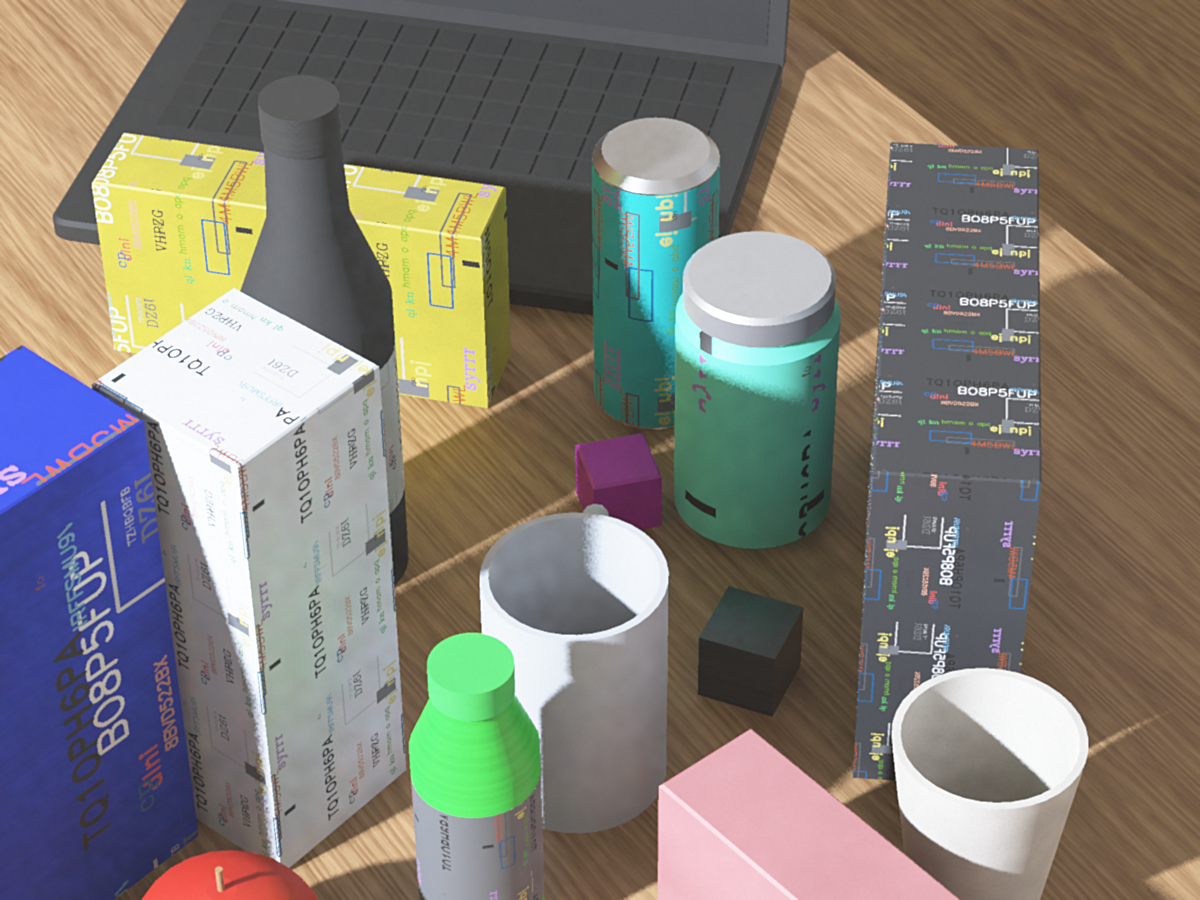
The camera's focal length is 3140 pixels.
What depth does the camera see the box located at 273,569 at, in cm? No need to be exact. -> 109
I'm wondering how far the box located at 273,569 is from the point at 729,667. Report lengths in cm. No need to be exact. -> 22
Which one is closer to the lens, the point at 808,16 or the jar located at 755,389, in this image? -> jar located at 755,389
